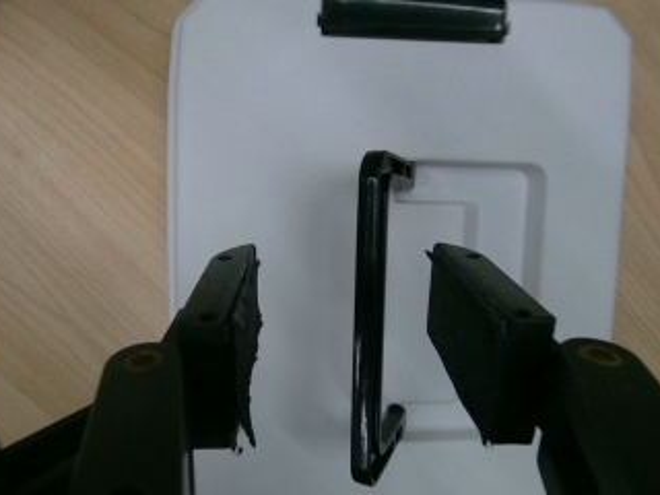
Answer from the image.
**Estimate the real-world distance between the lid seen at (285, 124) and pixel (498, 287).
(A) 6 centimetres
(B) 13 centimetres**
(B) 13 centimetres

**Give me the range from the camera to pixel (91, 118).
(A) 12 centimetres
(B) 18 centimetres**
(B) 18 centimetres

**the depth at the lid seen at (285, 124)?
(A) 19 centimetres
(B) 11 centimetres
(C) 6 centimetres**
(A) 19 centimetres

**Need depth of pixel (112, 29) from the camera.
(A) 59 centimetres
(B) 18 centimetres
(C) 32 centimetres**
(B) 18 centimetres

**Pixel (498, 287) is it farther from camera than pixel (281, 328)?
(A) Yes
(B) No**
(B) No

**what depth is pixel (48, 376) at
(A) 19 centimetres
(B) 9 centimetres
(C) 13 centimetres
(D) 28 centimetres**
(A) 19 centimetres

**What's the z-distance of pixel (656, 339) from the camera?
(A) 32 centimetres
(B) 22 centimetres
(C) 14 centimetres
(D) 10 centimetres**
(B) 22 centimetres

